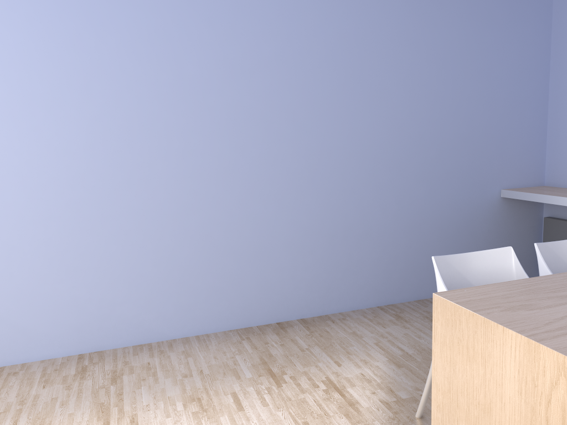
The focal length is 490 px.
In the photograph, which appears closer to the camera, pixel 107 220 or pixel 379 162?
pixel 107 220

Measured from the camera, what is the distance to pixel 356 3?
3.44 m

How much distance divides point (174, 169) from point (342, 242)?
4.38 ft

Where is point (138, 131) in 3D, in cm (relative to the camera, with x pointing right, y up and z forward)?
(-91, 51, 309)

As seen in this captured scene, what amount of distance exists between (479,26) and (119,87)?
272 centimetres

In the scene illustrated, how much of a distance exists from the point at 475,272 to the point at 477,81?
83.7 inches

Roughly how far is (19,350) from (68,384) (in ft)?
1.70

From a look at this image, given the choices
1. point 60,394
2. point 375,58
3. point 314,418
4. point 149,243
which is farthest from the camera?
point 375,58

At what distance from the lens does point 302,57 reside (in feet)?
11.1

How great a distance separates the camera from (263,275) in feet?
11.5

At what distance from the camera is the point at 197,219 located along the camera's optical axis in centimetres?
329

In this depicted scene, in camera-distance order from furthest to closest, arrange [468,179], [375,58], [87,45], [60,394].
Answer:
1. [468,179]
2. [375,58]
3. [87,45]
4. [60,394]

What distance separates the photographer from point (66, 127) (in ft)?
9.70

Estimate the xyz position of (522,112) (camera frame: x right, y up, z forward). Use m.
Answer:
(1.96, 0.83, 4.03)

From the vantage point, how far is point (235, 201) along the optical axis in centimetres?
335

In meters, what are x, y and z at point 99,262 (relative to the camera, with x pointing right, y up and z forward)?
(-1.17, -0.31, 3.12)

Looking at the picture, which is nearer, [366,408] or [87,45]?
[366,408]

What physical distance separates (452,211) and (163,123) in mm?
2339

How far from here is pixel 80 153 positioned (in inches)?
118

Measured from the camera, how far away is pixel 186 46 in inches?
123

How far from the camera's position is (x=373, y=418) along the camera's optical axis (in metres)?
2.33

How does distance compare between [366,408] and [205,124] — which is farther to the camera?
[205,124]

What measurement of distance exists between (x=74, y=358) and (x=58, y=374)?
0.69 ft
